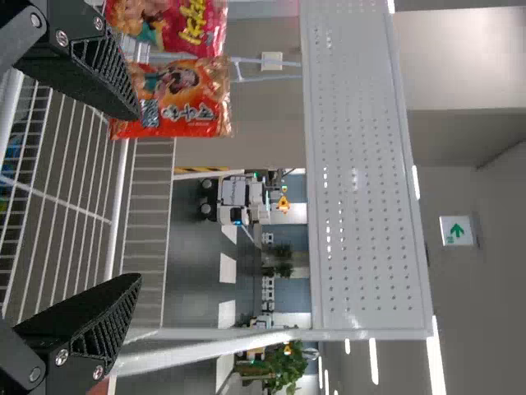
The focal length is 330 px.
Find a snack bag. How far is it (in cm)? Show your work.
Position in the image: (183, 95)
Opposite edges: (167, 64), (171, 136)
Apparent size = √((171 − 167)² + (136 − 64)²) = 72 px
Physical size ≈ 13.4 cm
Distance = focal length × physical size / apparent size = 330 × 13.4 / 72 = 61.4 cm
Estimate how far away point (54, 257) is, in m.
0.426
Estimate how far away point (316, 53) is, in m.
0.651
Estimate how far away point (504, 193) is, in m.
2.164
